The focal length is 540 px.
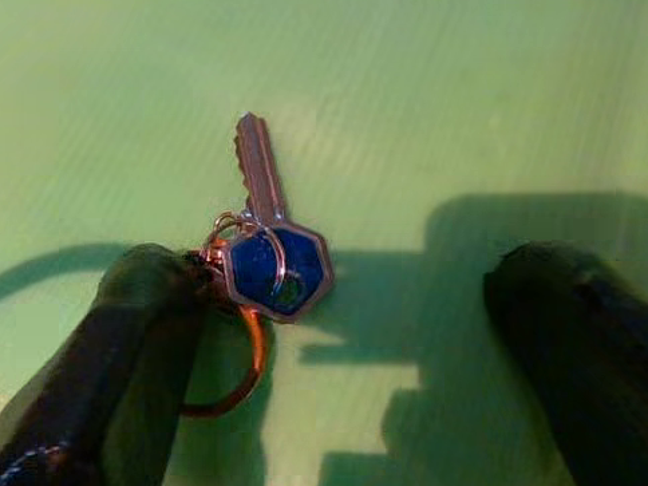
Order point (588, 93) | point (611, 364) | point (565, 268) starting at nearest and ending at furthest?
point (611, 364)
point (565, 268)
point (588, 93)

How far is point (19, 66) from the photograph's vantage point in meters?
0.130

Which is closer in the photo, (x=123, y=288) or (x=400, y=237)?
(x=123, y=288)

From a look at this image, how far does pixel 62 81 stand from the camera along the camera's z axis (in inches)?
5.02

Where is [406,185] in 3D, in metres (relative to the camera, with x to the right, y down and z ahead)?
(0.017, -0.012, 0.111)

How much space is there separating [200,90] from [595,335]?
9.6 centimetres

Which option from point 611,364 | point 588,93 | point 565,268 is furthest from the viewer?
point 588,93

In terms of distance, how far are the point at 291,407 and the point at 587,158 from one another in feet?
0.256

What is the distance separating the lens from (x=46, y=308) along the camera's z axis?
107mm

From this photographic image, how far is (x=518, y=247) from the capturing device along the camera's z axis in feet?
0.346

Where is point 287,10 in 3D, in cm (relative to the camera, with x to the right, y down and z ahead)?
(-0.9, -5.8, 13.1)

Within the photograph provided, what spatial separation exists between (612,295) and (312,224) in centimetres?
5.5

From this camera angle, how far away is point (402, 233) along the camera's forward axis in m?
0.109

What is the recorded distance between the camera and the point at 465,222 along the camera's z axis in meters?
0.108

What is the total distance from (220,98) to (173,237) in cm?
3.6

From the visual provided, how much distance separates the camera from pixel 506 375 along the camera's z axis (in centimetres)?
9.7

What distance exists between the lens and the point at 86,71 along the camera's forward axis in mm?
128

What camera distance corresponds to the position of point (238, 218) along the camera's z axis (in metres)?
0.109

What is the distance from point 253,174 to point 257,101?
0.021 metres

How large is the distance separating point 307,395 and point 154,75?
0.272 ft

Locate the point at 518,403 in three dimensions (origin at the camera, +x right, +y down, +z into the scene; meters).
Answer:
(0.034, 0.028, 0.095)

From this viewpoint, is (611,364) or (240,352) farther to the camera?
(240,352)

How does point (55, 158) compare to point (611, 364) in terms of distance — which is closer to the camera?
point (611, 364)
